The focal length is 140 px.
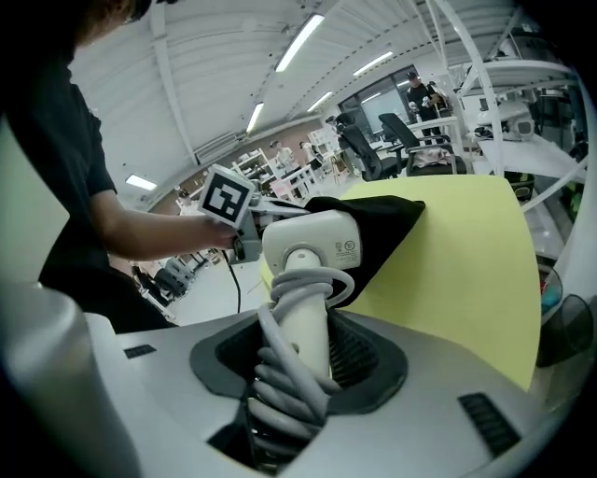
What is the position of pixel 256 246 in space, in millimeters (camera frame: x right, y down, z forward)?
(-68, 9, 226)

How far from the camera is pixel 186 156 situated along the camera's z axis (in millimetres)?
2868

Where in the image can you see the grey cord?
(280, 391)

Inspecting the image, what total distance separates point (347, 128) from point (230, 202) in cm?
156.0

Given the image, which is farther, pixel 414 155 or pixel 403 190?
pixel 414 155

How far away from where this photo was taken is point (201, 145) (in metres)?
3.064

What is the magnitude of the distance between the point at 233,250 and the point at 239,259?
17 millimetres

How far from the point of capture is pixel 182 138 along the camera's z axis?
218.6 centimetres

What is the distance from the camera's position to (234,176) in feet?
0.532

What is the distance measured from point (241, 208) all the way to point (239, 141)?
5387 millimetres

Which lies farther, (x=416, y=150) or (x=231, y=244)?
(x=416, y=150)

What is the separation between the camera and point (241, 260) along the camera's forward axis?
0.767 feet

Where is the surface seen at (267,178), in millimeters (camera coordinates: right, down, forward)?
(-1051, -2101, 4503)

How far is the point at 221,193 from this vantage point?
167mm

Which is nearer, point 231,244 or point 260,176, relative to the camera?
point 231,244

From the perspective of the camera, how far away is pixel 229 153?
405.2cm

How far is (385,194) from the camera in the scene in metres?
0.448

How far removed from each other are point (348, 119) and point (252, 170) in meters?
3.927
